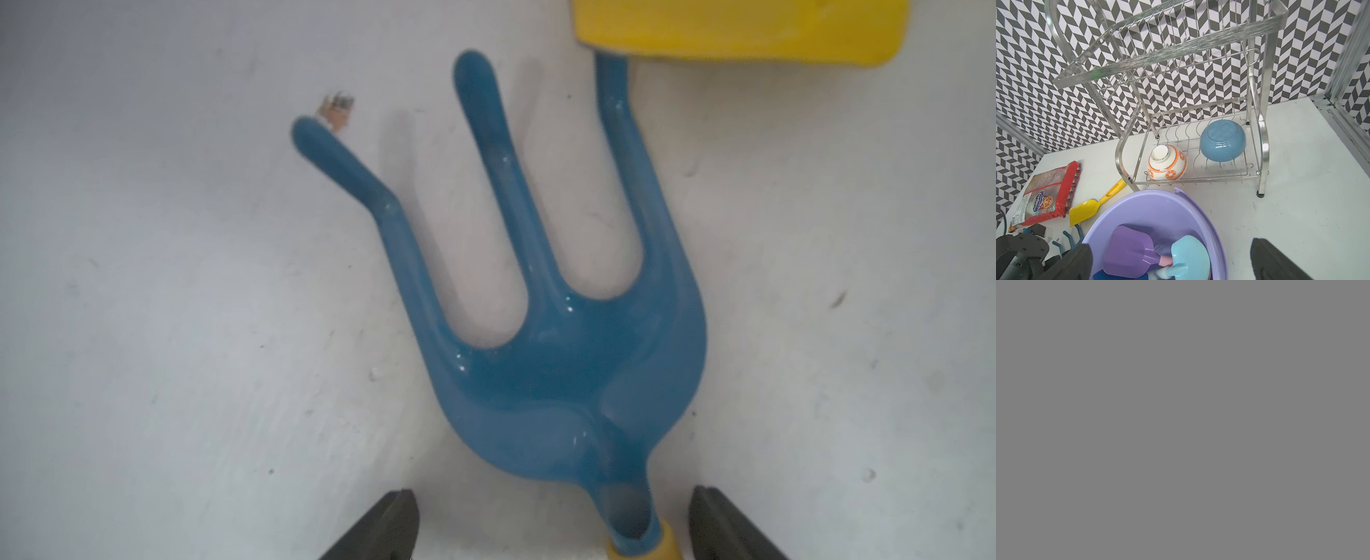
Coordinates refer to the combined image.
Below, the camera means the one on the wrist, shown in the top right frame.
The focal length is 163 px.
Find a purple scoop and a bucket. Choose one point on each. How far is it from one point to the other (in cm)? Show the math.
Purple scoop: pixel (1128, 252), depth: about 29.2 cm
Bucket: pixel (1154, 204), depth: about 29.0 cm
Difference across the image: about 9.3 cm
Depth difference = 29.2 - 29.0 = 0.2 cm
Total distance = sqrt(difference across the image^2 + depth difference^2) = sqrt(9.3^2 + 0.2^2) = 9.3 cm
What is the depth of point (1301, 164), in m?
0.392
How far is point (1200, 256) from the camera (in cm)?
25.4
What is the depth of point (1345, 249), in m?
0.285
